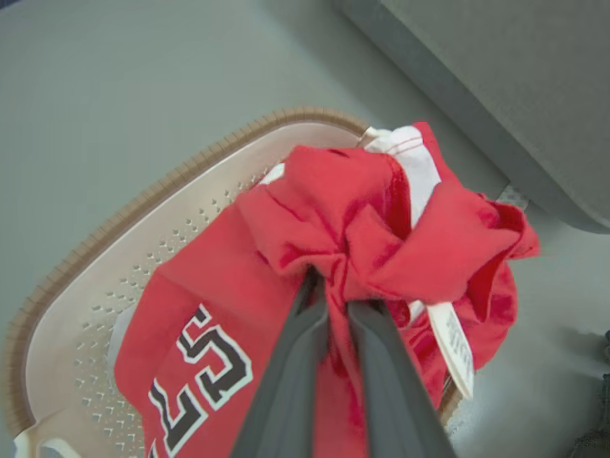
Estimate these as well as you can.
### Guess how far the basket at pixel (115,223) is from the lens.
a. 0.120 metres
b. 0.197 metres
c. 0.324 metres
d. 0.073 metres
b

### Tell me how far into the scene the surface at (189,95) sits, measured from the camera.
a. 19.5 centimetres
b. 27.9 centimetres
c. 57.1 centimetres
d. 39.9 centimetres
d

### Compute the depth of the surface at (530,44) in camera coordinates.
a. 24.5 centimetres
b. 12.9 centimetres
a

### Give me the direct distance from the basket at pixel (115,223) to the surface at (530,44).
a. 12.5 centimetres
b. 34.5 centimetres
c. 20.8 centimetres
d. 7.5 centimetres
b

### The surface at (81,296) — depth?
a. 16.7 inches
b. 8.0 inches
b

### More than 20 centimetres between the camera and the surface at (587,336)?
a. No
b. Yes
b

